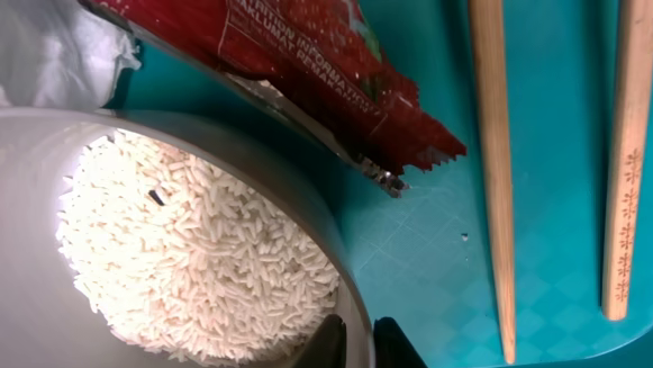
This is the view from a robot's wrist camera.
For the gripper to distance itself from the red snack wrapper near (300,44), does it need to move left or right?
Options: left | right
right
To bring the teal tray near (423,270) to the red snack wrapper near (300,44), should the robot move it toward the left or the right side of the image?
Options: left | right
left
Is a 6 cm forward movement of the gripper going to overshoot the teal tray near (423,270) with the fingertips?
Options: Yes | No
Yes
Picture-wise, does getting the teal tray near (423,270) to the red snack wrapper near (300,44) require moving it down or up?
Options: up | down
up
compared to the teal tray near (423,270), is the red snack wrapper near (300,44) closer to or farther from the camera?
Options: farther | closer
closer
